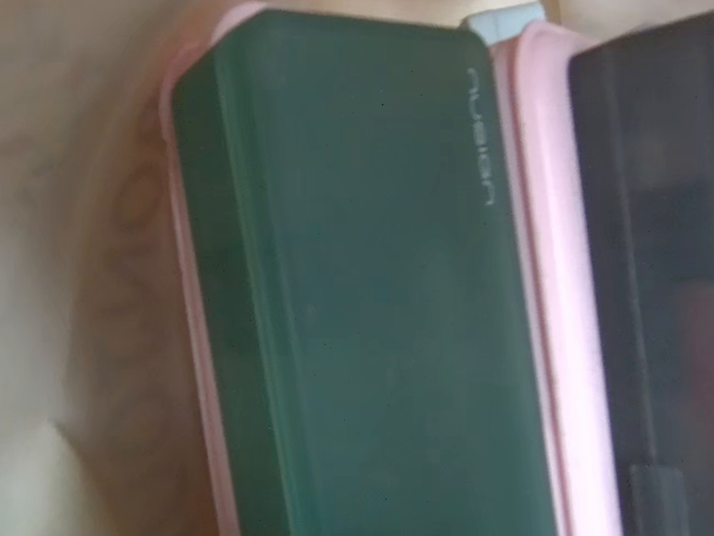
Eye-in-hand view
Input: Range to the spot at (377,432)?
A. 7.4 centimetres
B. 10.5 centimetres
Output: B
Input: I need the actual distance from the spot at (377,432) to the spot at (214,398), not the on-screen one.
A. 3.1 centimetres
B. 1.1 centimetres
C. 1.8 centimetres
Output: A
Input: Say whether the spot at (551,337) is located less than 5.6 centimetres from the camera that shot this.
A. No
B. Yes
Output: A
